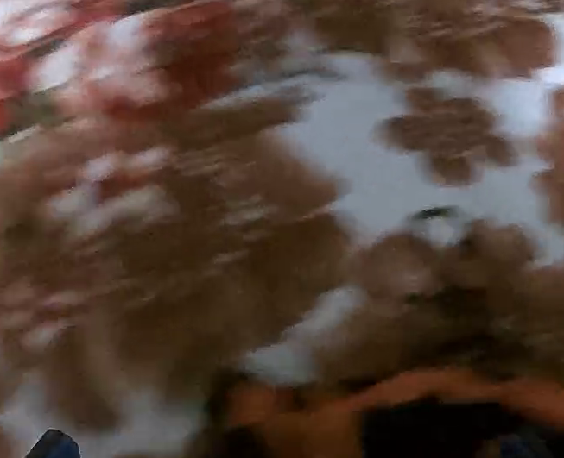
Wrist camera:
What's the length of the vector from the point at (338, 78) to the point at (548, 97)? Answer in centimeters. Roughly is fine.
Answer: 16 centimeters
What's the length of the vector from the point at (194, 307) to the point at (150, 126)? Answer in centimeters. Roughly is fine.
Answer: 12 centimeters
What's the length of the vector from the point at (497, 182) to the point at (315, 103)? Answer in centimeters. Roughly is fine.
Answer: 12 centimeters
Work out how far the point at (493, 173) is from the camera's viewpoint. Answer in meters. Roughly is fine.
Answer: 0.31 meters
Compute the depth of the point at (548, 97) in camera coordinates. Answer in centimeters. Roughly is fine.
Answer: 35 centimeters
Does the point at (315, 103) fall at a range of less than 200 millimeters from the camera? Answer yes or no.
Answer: no
